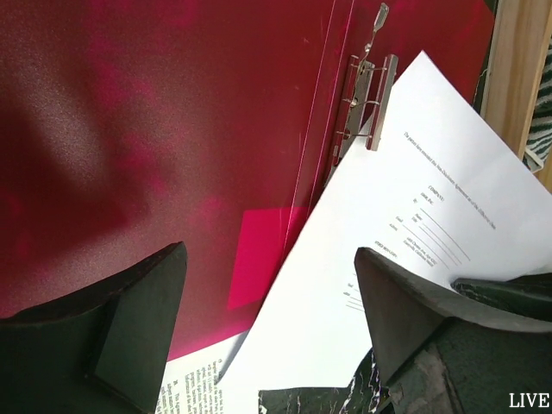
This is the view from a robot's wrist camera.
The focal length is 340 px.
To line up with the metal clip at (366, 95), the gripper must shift right.
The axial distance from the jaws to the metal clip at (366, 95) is 5.7 inches.
